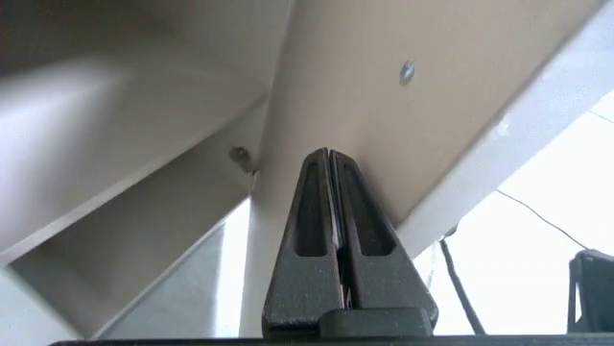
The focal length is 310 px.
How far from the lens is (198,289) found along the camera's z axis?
678mm
